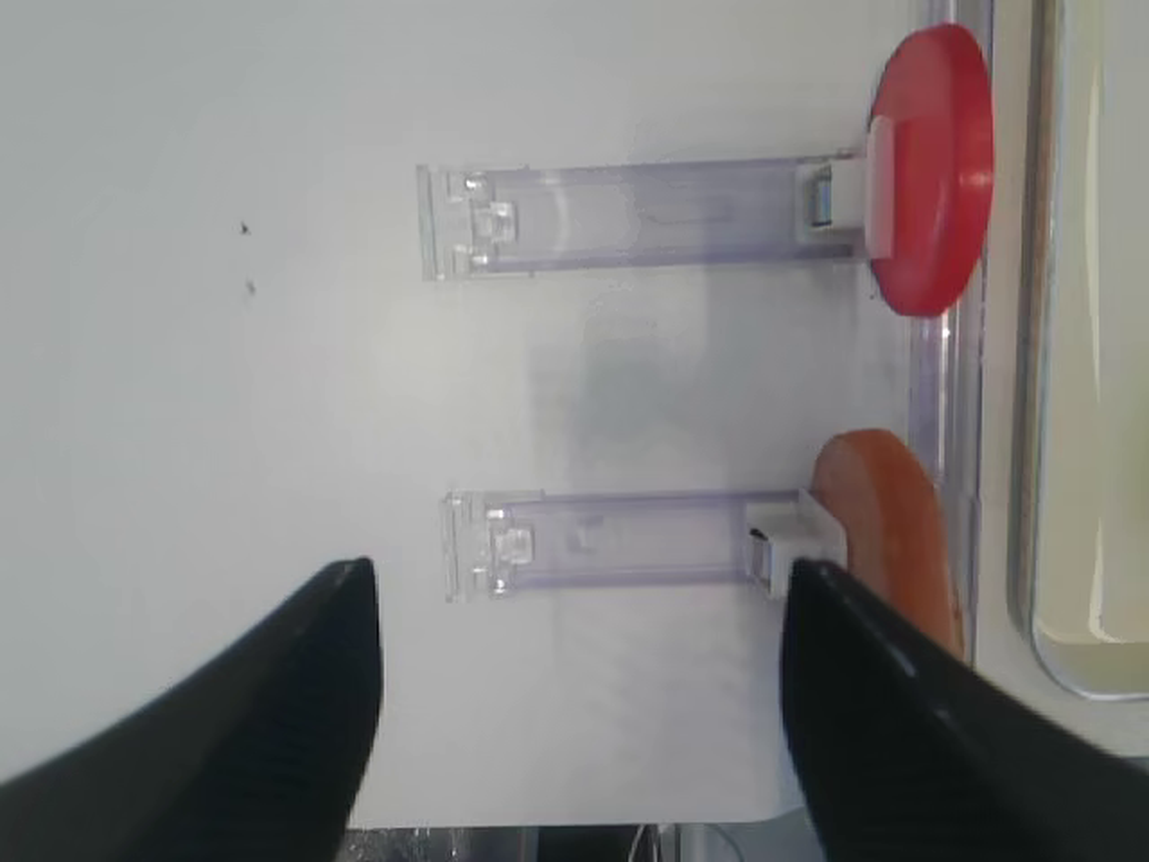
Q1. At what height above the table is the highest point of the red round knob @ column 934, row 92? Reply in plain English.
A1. Measured up from the table, the highest point of the red round knob @ column 934, row 92 is at 8.6 centimetres.

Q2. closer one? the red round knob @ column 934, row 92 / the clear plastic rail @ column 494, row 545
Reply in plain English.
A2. Out of the red round knob @ column 934, row 92 and the clear plastic rail @ column 494, row 545, closest to the camera is the red round knob.

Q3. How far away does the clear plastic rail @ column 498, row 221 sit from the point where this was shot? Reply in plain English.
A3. Judging by eye, the clear plastic rail @ column 498, row 221 is 30.0 centimetres from the camera.

